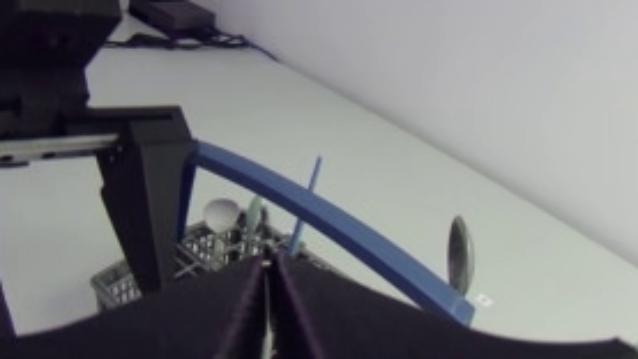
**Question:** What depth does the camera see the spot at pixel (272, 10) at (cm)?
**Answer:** 109.9cm

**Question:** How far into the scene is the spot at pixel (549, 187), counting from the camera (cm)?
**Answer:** 76.4cm

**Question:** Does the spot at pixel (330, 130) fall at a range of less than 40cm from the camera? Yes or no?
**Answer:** No

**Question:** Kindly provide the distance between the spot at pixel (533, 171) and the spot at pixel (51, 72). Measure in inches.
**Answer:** 29.1in

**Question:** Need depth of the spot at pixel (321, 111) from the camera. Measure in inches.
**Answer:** 36.6in

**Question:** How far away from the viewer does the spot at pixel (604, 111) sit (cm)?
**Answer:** 67.0cm

